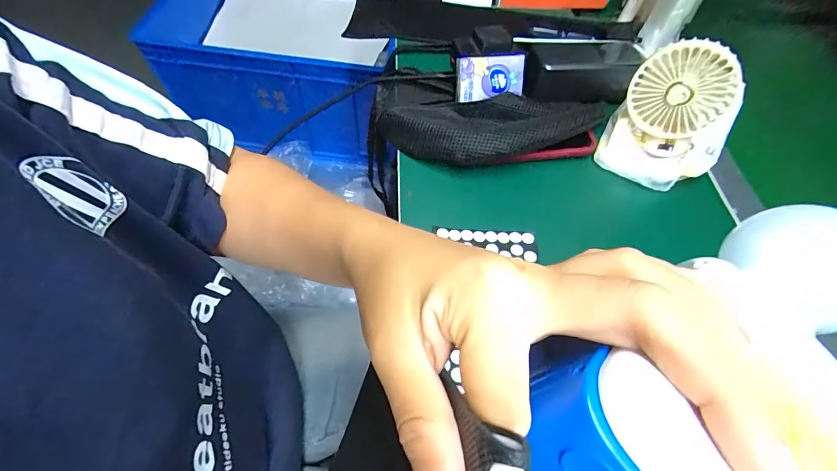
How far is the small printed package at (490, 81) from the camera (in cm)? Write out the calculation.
Edges: (456, 80), (523, 76)
True span ≈ 7.8 cm
Apparent span = √((523 - 456)² + (80 - 76)²) = 67 px
Focal length ≈ 380 px
Depth = focal length · true span / apparent span = 380 · 7.8 / 67 = 44.2 cm
